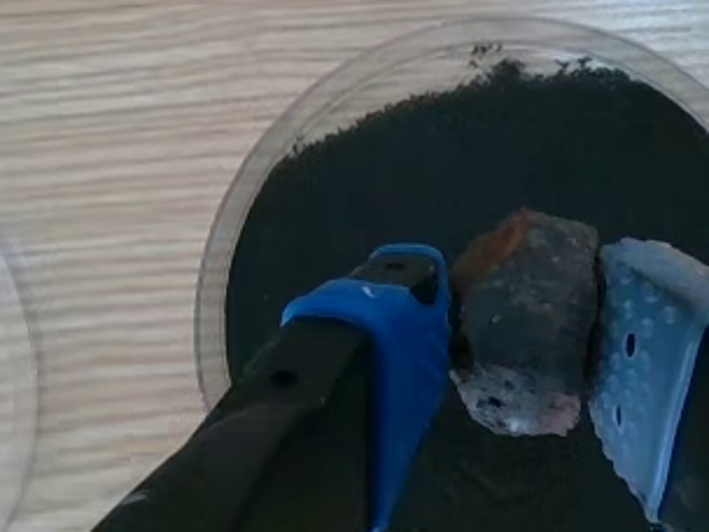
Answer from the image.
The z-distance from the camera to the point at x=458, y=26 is 14.4 centimetres.
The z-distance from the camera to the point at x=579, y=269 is 13.4 centimetres.
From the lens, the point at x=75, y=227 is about 15.2 centimetres away.
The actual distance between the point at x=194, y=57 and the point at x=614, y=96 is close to 6.7 centimetres.
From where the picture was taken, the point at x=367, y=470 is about 12.2 centimetres away.
